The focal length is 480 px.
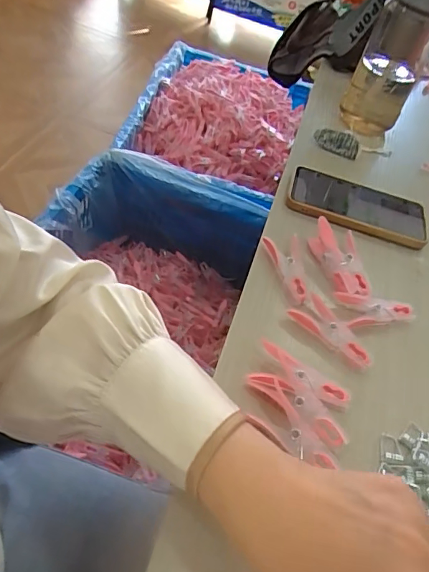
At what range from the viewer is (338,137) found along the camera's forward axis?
1.937 ft

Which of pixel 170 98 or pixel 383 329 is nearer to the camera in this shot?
pixel 383 329

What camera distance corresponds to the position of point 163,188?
40.82 inches

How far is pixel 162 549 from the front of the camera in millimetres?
276

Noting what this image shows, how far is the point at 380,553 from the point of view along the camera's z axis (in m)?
0.207

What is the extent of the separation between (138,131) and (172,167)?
189 mm

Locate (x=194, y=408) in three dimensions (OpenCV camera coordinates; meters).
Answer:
(-0.011, 0.068, 0.263)

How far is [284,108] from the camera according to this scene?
4.356ft

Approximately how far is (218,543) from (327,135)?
476mm

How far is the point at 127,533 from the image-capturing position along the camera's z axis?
0.461 meters

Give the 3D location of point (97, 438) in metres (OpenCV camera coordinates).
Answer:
(-0.075, 0.098, 0.307)

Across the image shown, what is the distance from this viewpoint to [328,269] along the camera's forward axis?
1.457 ft

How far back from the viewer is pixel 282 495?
9.14 inches

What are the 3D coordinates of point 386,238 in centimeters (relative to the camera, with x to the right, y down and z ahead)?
(18.3, -5.0, 50.2)

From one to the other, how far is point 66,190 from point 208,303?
388 mm

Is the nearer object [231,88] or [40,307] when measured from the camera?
[40,307]

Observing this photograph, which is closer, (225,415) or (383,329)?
(225,415)

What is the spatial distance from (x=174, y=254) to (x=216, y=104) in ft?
1.339

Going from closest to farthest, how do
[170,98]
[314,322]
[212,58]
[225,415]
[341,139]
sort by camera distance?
1. [225,415]
2. [314,322]
3. [341,139]
4. [170,98]
5. [212,58]

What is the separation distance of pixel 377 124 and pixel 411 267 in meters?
0.248

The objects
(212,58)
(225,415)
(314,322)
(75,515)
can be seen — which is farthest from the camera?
(212,58)

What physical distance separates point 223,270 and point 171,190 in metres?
0.233

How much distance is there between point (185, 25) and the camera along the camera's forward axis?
8.339ft
